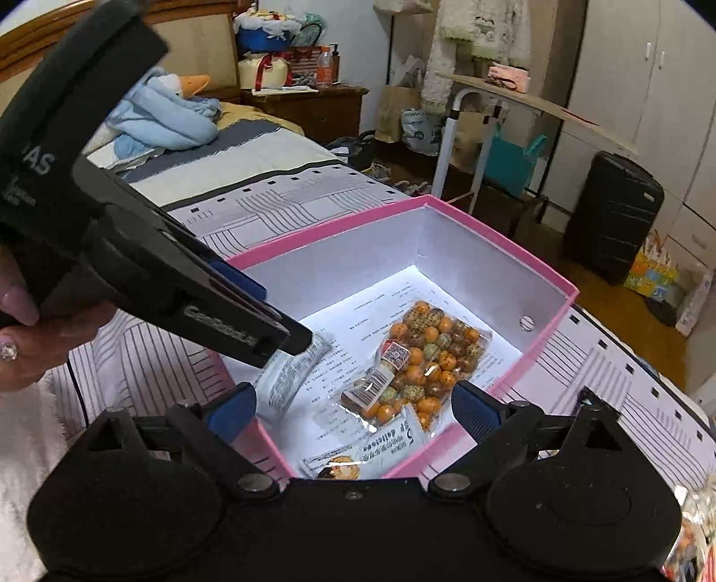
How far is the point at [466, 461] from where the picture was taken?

0.064 metres from the camera.

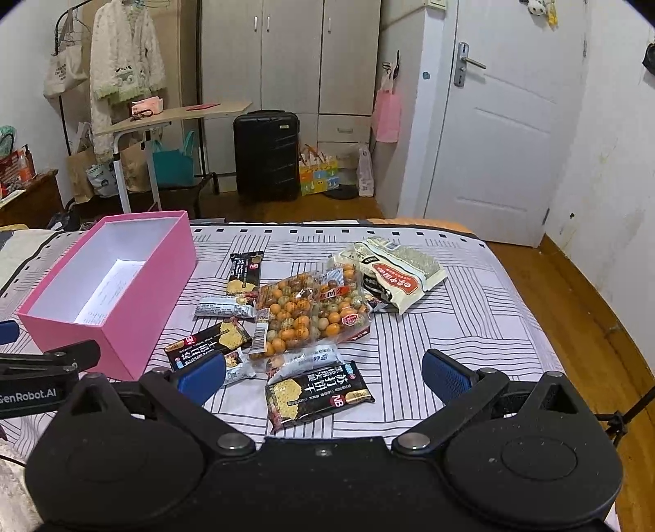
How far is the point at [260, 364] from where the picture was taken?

0.357 metres from the camera.

